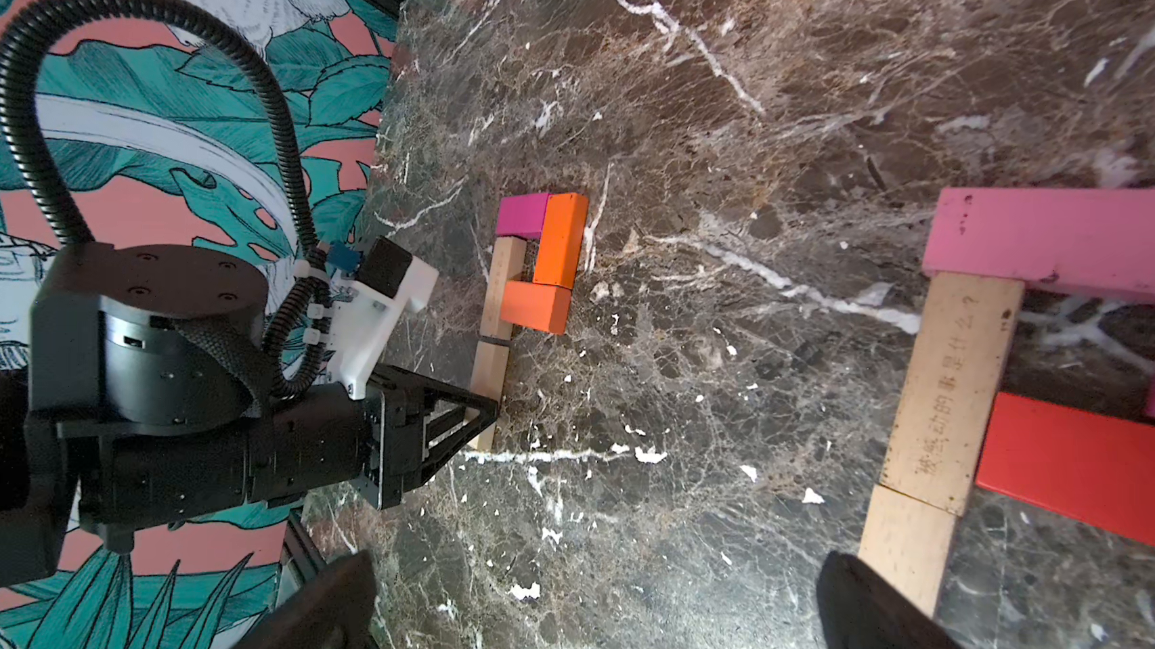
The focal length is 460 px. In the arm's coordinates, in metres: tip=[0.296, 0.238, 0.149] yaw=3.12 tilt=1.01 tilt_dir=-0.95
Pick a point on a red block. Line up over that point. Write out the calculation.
Red block: pixel (1118, 472)
Going straight down, the gripper lands at: (820, 520)
Error right in the image ≈ 0.088 m
Error up in the image ≈ 0.020 m
Image right, in the arm's axes = (cos(yaw), sin(yaw)) = (cos(3.12), sin(3.12)) = (-1.000, 0.022)
Image up, in the arm's axes = (-sin(yaw), cos(yaw)) = (-0.022, -1.000)
Move = error right * image right + error up * image up = 0.088 * (-1.000, 0.022) + 0.020 * (-0.022, -1.000) = (-0.088, -0.018) m
Target = tip + move = (0.296, 0.238) + (-0.088, -0.018) = (0.208, 0.220) m
Distance to move = sqrt((-0.088)^2 + (-0.018)^2) = 0.090 m
Lined up before the move (within 0.02 m)? 0.090 >= 0.02, so no
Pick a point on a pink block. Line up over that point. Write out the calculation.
Pink block: pixel (1078, 241)
Going straight down, the gripper lands at: (820, 520)
Error right in the image ≈ 0.092 m
Error up in the image ≈ 0.083 m
Image right, in the arm's axes = (cos(yaw), sin(yaw)) = (cos(3.12), sin(3.12)) = (-1.000, 0.022)
Image up, in the arm's axes = (-sin(yaw), cos(yaw)) = (-0.022, -1.000)
Move = error right * image right + error up * image up = 0.092 * (-1.000, 0.022) + 0.083 * (-0.022, -1.000) = (-0.094, -0.081) m
Target = tip + move = (0.296, 0.238) + (-0.094, -0.081) = (0.202, 0.157) m
Distance to move = sqrt((-0.094)^2 + (-0.081)^2) = 0.124 m
Lined up before the move (within 0.02 m)? 0.124 >= 0.02, so no
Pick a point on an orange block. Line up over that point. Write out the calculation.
Orange block: pixel (567, 208)
Going straight down, the gripper lands at: (820, 520)
Error right in the image ≈ -0.134 m
Error up in the image ≈ 0.175 m
Image right, in the arm's axes = (cos(yaw), sin(yaw)) = (cos(3.12), sin(3.12)) = (-1.000, 0.022)
Image up, in the arm's axes = (-sin(yaw), cos(yaw)) = (-0.022, -1.000)
Move = error right * image right + error up * image up = -0.134 * (-1.000, 0.022) + 0.175 * (-0.022, -1.000) = (0.130, -0.178) m
Target = tip + move = (0.296, 0.238) + (0.130, -0.178) = (0.426, 0.060) m
Distance to move = sqrt(0.130^2 + (-0.178)^2) = 0.220 m
Lined up before the move (within 0.02 m)? 0.220 >= 0.02, so no
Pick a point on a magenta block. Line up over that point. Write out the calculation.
Magenta block: pixel (522, 210)
Going straight down, the gripper lands at: (820, 520)
Error right in the image ≈ -0.182 m
Error up in the image ≈ 0.191 m
Image right, in the arm's axes = (cos(yaw), sin(yaw)) = (cos(3.12), sin(3.12)) = (-1.000, 0.022)
Image up, in the arm's axes = (-sin(yaw), cos(yaw)) = (-0.022, -1.000)
Move = error right * image right + error up * image up = -0.182 * (-1.000, 0.022) + 0.191 * (-0.022, -1.000) = (0.178, -0.195) m
Target = tip + move = (0.296, 0.238) + (0.178, -0.195) = (0.474, 0.043) m
Distance to move = sqrt(0.178^2 + (-0.195)^2) = 0.264 m
Lined up before the move (within 0.02 m)? 0.264 >= 0.02, so no
